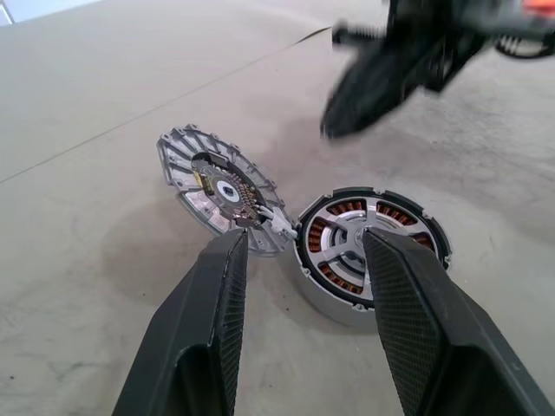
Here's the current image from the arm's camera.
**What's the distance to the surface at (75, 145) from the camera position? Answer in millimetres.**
around 269 mm

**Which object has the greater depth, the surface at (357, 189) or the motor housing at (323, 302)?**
the surface at (357, 189)

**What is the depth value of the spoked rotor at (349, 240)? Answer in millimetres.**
around 177 mm

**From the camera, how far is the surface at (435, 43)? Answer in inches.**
around 6.9 in

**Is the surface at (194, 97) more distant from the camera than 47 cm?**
no

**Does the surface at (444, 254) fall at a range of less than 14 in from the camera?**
yes

